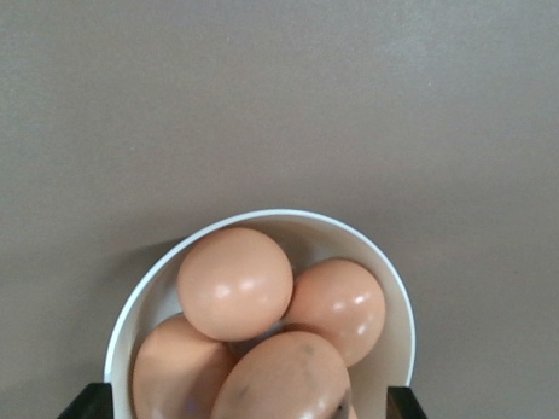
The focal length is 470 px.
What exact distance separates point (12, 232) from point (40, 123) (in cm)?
4.3

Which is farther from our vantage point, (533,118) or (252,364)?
(533,118)

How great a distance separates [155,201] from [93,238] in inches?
1.13

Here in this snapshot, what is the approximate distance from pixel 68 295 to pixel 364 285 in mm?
119

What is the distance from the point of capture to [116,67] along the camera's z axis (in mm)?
187

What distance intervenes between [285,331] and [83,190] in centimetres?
9.8

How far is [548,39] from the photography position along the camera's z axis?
0.251 m

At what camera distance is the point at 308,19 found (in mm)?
209

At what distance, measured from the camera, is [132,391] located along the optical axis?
170 millimetres

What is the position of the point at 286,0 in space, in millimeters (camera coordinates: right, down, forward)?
(3, -91, 205)

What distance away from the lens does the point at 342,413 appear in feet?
0.487

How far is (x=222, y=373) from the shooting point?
16.6cm

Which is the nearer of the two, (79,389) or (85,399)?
(85,399)

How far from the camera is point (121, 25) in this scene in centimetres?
18.6

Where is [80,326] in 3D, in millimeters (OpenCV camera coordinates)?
(-82, 48, 191)

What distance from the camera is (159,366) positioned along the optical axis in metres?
0.167

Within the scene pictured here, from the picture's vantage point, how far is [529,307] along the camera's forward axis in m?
0.264

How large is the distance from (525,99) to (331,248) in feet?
0.473

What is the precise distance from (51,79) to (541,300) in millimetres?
275

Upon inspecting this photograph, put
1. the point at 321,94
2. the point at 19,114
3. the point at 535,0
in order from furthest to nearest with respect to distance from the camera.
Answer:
the point at 535,0 > the point at 321,94 > the point at 19,114

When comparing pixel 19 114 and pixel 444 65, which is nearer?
pixel 19 114

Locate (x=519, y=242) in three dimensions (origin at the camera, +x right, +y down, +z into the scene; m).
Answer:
(0.134, 0.018, 0.258)

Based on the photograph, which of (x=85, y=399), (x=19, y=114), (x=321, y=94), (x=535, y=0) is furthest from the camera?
(x=535, y=0)
